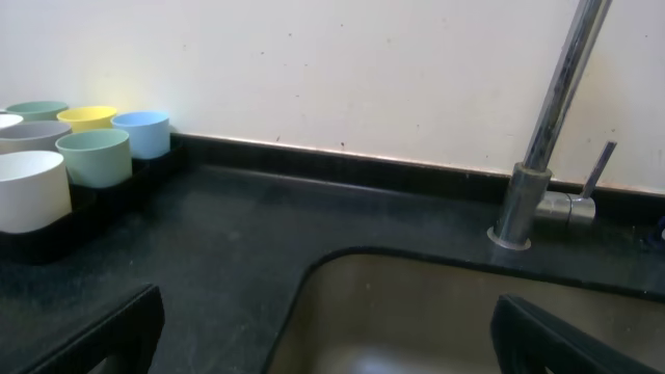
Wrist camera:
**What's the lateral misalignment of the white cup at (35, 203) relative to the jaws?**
28.8 centimetres to the left.

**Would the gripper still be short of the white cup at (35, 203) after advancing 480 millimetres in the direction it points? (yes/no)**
No.

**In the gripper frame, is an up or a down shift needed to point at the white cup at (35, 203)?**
Down.

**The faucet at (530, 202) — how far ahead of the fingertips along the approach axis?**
23.7 centimetres.

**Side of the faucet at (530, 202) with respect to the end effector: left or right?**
Right.

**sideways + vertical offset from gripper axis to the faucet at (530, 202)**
20.4 centimetres to the right; 10.5 centimetres down.

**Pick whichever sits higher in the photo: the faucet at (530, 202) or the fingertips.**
The faucet at (530, 202).

